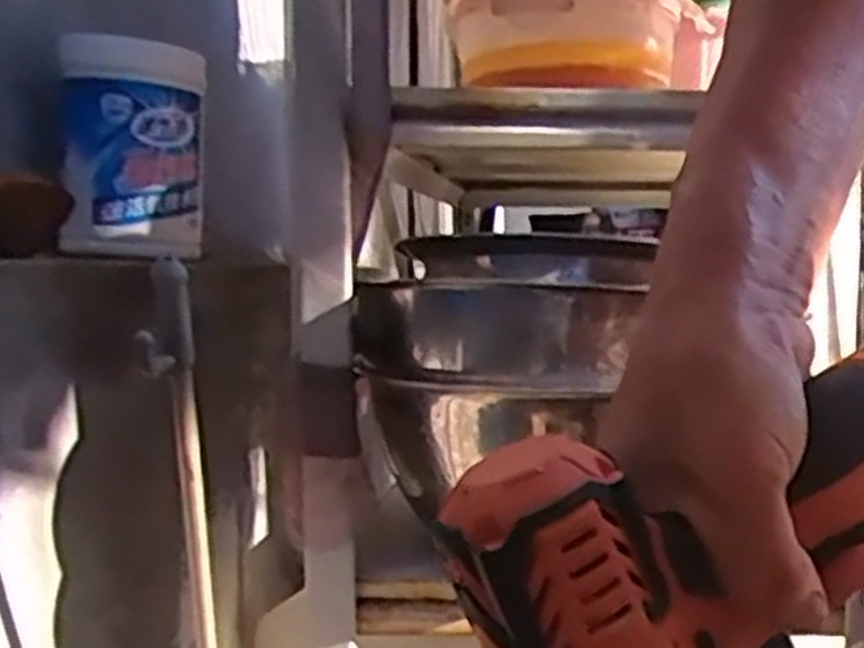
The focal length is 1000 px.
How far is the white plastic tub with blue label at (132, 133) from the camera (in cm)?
82.2
